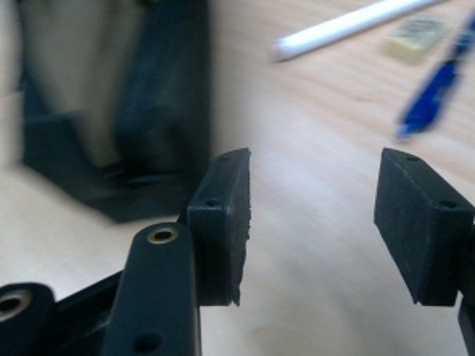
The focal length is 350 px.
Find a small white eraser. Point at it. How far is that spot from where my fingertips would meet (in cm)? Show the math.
Where the fingertips would meet: at (307, 182), depth ≈ 11.2 cm
Small white eraser: at (414, 37), depth ≈ 20.5 cm
Ahead = object depth - fingertip depth = 20.5 - 11.2 = 9.3 cm
Right of the fingertips ≈ 7.1 cm
Down from the fingertips ≈ -8.0 cm
Straight-line distance = √(ahead² + right² + down²) = √(9.3² + 7.1² + (-8.0)²) = 14.2 cm
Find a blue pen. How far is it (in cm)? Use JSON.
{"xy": [424, 110], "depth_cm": 17.9}
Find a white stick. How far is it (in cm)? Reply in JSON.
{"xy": [290, 45], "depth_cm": 21.7}
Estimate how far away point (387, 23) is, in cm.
23.5
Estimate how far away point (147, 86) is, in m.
0.140
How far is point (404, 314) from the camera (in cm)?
13.4
